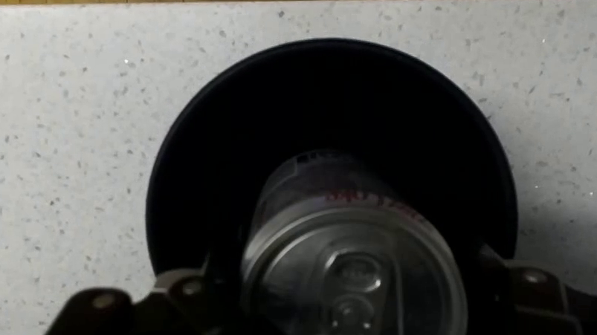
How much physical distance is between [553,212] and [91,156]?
0.204 metres

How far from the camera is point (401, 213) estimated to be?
139 millimetres

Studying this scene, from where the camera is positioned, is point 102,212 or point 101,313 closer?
point 101,313

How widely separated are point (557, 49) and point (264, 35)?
0.396 feet

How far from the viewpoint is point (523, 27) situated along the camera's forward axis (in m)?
0.241

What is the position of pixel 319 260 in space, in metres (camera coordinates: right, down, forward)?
(0.005, 0.023, 0.138)

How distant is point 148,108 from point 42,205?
0.229ft

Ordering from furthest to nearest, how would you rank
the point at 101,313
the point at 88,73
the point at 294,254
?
the point at 88,73, the point at 294,254, the point at 101,313

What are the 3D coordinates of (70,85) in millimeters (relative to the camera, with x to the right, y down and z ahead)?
(-104, -38, 241)

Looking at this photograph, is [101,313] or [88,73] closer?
[101,313]

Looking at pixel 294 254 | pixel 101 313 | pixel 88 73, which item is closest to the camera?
pixel 101 313

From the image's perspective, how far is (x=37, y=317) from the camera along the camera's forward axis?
25.0 centimetres

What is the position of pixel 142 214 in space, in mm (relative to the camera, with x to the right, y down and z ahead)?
(-73, 22, 246)

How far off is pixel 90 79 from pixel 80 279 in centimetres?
9.5

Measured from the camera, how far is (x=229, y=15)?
0.785 feet

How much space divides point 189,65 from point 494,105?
0.131 m

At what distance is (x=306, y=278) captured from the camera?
13.8 centimetres

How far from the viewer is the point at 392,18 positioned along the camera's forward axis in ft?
0.792

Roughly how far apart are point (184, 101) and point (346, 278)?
13.4 centimetres

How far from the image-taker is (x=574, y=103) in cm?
24.2

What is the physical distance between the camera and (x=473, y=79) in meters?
0.242

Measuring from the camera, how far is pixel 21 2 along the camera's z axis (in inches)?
43.57

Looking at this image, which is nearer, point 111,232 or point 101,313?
point 101,313
